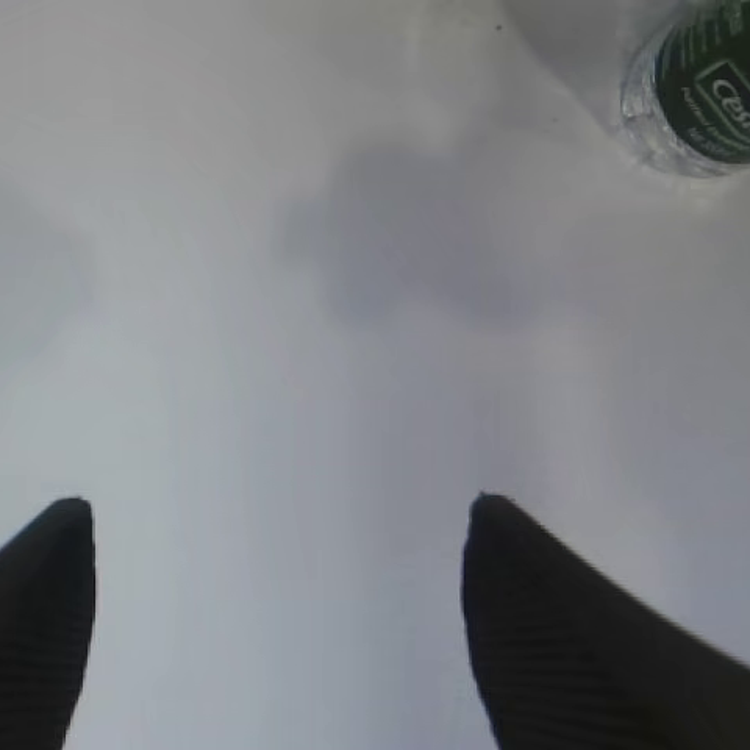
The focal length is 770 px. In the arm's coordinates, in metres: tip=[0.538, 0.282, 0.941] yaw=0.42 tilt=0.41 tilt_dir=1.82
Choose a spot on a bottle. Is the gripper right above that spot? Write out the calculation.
Bottle: at (694, 85)
Where the gripper would land: (240, 450)
Gap right in the picture ≈ 0.144 m
Gap up in the picture ≈ 0.123 m
Picture right, in the arm's axes = (cos(yaw), sin(yaw)) = (cos(0.42), sin(0.42)) = (0.913, 0.408)
Picture up, in the arm's axes = (-sin(yaw), cos(yaw)) = (-0.408, 0.913)
Move = gap right · picture right + gap up · picture up = 0.144 · (0.913, 0.408) + 0.123 · (-0.408, 0.913) = (0.081, 0.171) m
Target = tip + move = (0.538, 0.282) + (0.081, 0.171) = (0.619, 0.453) m
Distance to move = √(0.081² + 0.171²) = 0.189 m
Lined up (within 0.02 m)? 0.189 ≥ 0.02, so no
